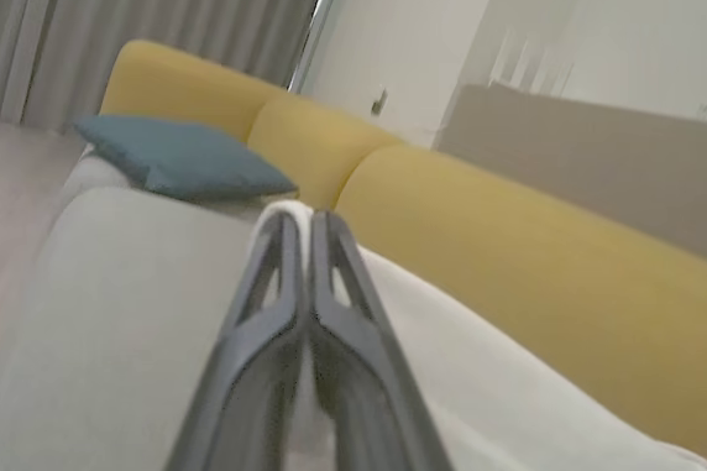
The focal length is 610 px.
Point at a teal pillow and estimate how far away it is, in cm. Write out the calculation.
Position in the image: (187, 162)
Edge pixels: (94, 150), (283, 173)
Apparent size = √((283 - 94)² + (173 - 150)²) = 190 px
True size ≈ 50.7 cm
Distance = focal length · true size / apparent size = 610 · 50.7 / 190 = 162.8 cm
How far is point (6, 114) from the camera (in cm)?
326.6
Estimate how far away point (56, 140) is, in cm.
319.3
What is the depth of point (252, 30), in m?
3.538
